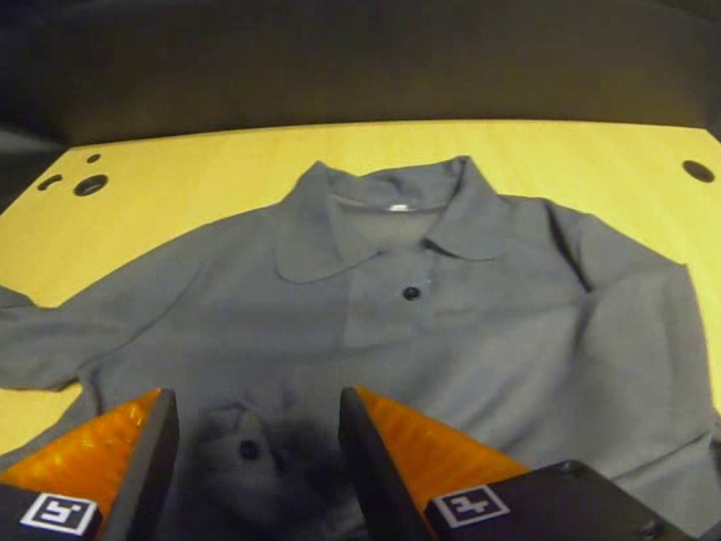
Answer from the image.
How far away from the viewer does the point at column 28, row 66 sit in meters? 0.36 m from the camera.
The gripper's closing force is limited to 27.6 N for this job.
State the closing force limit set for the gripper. The closing force limit is 27.6 N.
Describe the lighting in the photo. Dim, with a dark background
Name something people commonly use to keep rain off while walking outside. An umbrella
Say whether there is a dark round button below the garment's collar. Yes, there is a dark round button below the collar.
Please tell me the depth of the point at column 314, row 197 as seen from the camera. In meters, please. Its depth is about 0.41 m.
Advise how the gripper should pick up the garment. Pinch the fabric gently at the shoulders and lift slowly so it doesn't snag or bunch up.
